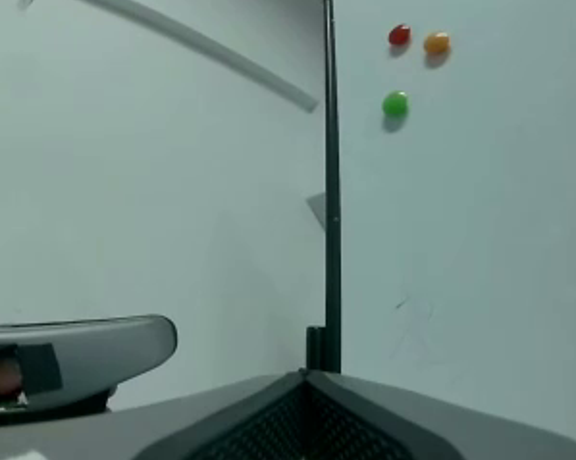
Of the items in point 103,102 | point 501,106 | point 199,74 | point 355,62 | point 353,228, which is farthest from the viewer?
point 199,74

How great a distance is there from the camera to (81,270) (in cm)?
66.9

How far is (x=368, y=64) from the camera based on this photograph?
32.3 centimetres

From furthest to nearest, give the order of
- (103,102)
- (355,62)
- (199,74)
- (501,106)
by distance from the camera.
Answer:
(199,74), (103,102), (355,62), (501,106)

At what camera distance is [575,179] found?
0.14 metres

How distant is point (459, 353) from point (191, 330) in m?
0.76

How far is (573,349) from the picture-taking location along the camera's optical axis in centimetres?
12.5

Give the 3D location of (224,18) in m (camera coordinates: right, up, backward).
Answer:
(-0.283, 0.885, -1.066)

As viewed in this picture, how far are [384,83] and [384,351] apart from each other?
282 millimetres

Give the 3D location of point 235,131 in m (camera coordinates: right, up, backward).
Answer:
(-0.196, 0.363, -1.051)

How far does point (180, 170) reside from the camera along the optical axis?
89.3 cm

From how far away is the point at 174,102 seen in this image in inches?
36.62

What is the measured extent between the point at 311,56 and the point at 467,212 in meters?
1.43

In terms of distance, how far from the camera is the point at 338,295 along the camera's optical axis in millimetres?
283

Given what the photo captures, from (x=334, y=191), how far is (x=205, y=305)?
0.66m

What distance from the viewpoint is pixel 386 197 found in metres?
0.27

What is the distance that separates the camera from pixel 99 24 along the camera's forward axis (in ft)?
2.65

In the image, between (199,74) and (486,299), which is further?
(199,74)

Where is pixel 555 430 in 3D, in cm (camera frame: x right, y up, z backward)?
(16.7, -12.9, -11.7)

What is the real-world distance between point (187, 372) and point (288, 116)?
3.443 ft

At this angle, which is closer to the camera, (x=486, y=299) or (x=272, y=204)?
(x=486, y=299)

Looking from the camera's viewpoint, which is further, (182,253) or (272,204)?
(272,204)

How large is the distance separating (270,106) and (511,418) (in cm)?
124.8
